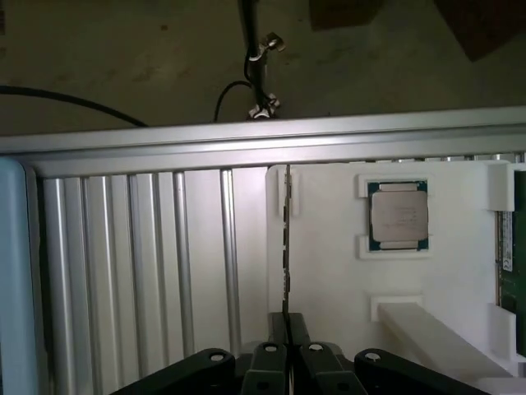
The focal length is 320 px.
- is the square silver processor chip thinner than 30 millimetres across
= No.
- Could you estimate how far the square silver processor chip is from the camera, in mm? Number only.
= 241
